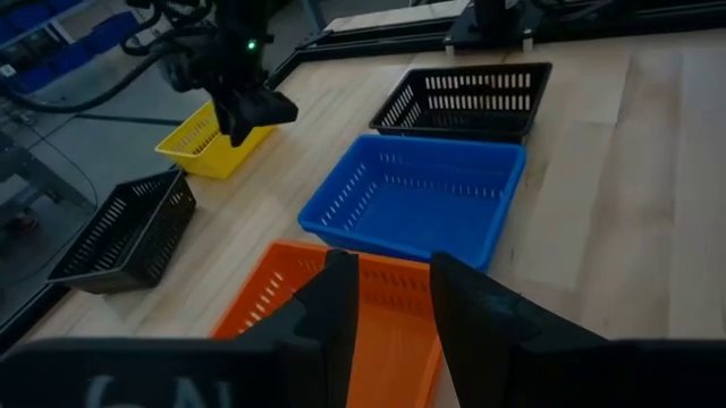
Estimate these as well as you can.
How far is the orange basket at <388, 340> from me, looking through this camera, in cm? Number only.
27.1

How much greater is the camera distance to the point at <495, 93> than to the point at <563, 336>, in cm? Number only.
34.6

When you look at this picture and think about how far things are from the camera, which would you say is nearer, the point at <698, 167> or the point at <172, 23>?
point at <698, 167>

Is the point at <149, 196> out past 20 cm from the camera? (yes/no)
Yes.

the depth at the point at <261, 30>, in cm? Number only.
38.1

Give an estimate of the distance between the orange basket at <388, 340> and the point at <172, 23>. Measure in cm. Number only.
35.4

